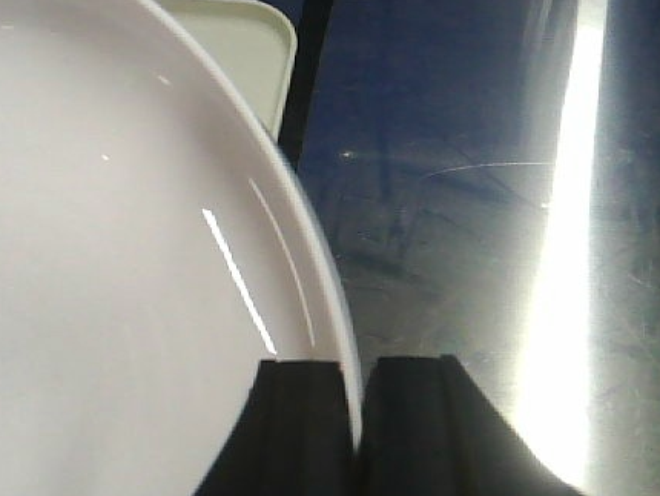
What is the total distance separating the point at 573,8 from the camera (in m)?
0.414

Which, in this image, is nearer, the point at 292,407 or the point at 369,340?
the point at 292,407

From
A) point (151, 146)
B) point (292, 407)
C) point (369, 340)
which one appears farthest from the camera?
point (369, 340)

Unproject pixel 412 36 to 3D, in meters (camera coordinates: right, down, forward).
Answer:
(0.045, -0.116, 0.409)

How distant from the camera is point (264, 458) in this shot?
91 mm

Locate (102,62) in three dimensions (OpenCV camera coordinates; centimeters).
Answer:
(-4.8, -3.9, 16.2)

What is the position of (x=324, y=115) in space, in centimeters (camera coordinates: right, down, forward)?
(-0.3, -6.7, 38.4)

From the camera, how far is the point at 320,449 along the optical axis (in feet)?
0.302

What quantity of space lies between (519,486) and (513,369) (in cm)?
23.9

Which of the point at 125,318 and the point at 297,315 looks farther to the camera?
the point at 125,318

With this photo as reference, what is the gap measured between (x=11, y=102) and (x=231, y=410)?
87 millimetres

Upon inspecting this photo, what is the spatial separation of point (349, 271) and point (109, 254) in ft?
0.592

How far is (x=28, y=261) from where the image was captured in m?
0.176

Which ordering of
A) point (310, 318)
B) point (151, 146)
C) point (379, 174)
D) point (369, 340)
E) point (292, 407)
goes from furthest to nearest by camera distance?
1. point (379, 174)
2. point (369, 340)
3. point (151, 146)
4. point (310, 318)
5. point (292, 407)

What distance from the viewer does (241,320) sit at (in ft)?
0.509

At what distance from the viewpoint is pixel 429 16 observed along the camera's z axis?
0.416 m

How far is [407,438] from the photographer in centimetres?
9.6

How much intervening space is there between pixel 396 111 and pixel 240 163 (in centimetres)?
24.6

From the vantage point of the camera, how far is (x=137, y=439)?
16.5 centimetres

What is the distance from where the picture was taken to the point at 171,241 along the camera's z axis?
6.38 inches

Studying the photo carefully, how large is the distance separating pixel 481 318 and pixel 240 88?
17.3cm

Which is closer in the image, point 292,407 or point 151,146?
point 292,407
